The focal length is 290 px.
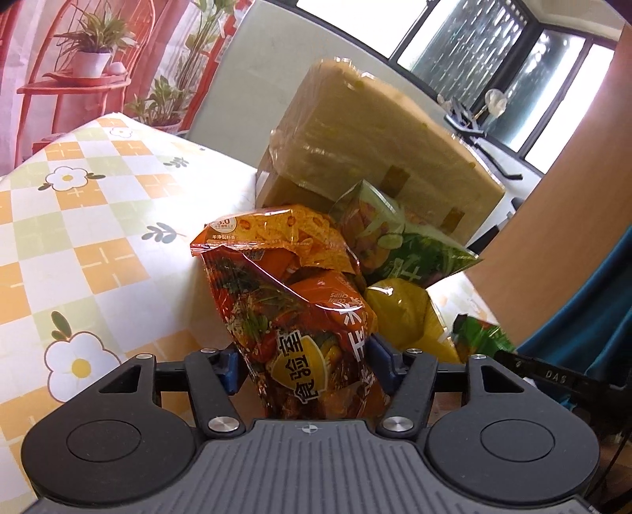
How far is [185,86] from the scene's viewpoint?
0.941 m

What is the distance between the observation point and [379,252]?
269mm

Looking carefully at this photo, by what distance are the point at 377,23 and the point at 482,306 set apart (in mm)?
1778

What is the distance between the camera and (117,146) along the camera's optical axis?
0.309 metres

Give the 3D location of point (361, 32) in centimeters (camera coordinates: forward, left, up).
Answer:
(138.9, -29.8, 143.1)

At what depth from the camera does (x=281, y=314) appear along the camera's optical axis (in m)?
0.124

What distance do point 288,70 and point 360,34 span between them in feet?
1.809

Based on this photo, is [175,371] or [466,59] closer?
[175,371]

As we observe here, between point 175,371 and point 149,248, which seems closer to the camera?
point 175,371

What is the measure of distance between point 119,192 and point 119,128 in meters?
0.188

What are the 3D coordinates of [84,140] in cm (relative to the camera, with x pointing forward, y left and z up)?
(27.8, 30.4, 16.5)

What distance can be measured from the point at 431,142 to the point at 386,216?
0.106m

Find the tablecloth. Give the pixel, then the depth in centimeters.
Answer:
(221, 174), 39.7 centimeters

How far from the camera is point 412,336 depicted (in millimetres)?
216

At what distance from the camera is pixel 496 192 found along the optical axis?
1.046 ft

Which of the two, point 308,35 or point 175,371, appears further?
point 308,35

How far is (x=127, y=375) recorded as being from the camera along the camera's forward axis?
0.077 meters

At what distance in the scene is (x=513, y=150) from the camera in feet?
4.329
